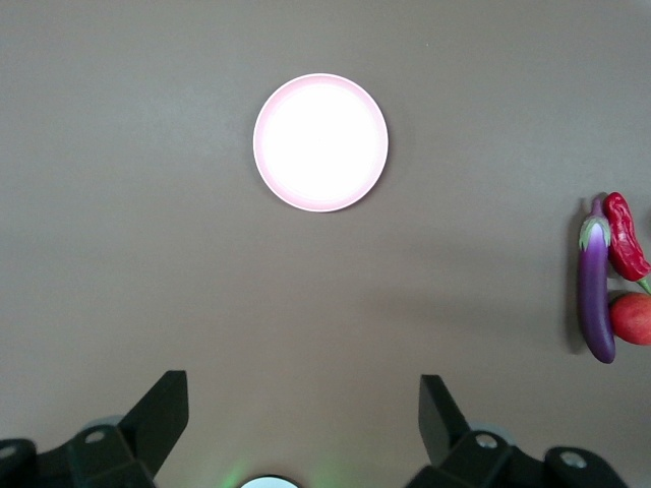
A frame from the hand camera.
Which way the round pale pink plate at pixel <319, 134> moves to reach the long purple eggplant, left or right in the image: right.
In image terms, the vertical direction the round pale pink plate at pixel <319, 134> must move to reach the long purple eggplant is down.
